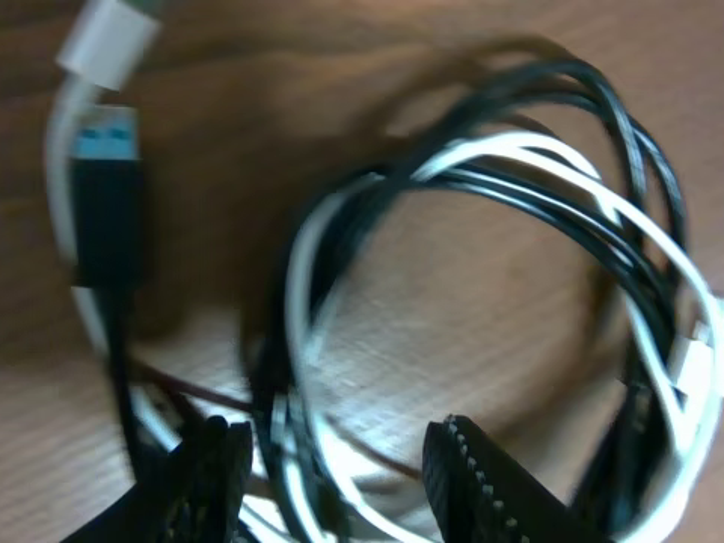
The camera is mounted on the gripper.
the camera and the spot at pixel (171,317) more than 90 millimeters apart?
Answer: yes
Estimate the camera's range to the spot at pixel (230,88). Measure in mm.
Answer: 115
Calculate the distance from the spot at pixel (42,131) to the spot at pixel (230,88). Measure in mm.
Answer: 42
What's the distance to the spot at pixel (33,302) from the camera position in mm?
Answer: 109
